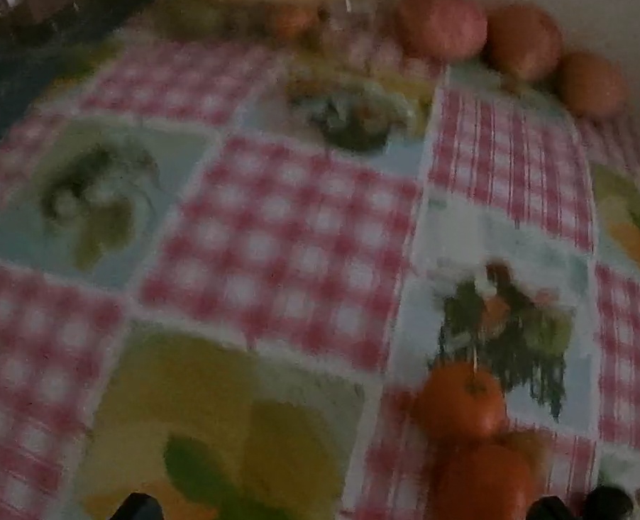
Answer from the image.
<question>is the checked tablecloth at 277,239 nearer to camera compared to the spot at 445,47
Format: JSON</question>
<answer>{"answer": true}</answer>
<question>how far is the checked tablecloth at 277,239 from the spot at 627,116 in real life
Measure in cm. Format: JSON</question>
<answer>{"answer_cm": 42.6}</answer>
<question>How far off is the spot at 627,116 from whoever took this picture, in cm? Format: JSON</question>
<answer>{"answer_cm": 38.4}</answer>
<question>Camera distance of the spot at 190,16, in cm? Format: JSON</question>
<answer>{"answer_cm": 31.6}</answer>
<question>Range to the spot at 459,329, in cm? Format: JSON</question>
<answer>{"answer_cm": 20.9}</answer>
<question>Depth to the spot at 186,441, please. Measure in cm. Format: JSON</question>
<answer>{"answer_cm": 16.4}</answer>
